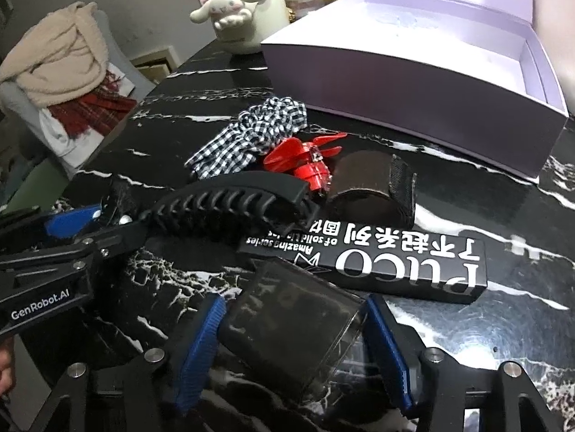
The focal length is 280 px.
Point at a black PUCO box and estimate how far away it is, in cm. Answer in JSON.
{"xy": [424, 265], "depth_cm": 11.1}
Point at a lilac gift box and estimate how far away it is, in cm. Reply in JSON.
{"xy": [436, 53], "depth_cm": 23.9}
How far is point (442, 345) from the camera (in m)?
0.107
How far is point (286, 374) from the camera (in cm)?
8.2
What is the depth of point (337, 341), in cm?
8.5
